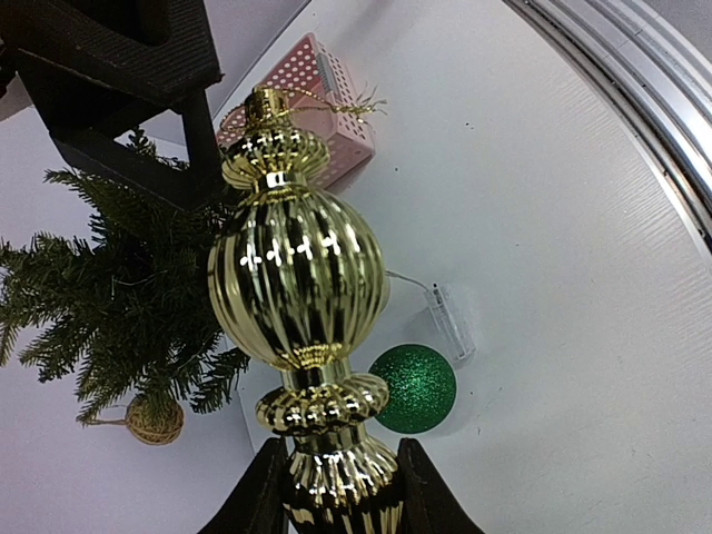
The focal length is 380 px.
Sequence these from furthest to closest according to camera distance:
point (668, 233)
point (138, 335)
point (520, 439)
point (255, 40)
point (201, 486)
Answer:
point (255, 40) → point (201, 486) → point (520, 439) → point (668, 233) → point (138, 335)

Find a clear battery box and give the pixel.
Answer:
(451, 320)

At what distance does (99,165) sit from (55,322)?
0.658ft

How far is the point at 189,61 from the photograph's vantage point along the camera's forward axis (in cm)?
7.2

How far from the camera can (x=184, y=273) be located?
20.6 cm

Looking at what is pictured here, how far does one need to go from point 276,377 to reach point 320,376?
54.3 cm

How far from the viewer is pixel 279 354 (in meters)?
0.070

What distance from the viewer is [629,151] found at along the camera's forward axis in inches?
10.83

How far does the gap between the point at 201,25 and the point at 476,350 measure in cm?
36.9

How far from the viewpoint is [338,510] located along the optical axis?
0.213 feet

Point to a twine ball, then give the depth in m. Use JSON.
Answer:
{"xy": [154, 421], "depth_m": 0.267}

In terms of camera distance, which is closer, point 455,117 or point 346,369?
point 346,369

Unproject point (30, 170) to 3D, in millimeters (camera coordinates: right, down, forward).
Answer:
(-634, -182, 566)

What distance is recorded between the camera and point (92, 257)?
22.2 centimetres

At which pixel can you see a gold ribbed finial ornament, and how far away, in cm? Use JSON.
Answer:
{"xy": [296, 278], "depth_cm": 6.7}

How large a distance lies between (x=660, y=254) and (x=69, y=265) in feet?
1.507

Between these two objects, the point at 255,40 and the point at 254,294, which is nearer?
the point at 254,294

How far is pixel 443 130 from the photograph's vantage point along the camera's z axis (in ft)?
1.372

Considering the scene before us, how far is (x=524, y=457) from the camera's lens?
12.35 inches

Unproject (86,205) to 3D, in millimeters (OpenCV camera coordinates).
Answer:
(-524, -113, 639)
